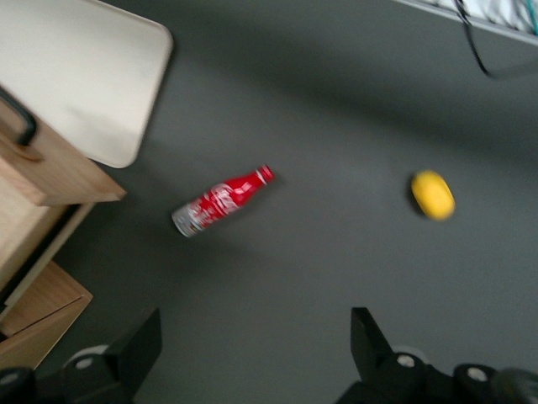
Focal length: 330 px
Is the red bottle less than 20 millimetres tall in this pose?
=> no
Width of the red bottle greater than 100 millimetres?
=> no
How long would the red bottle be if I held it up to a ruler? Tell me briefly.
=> Probably 192 millimetres.
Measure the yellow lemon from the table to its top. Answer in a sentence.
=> I'd say 41 millimetres.
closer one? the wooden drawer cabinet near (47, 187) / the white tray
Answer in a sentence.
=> The wooden drawer cabinet is the nearer one.
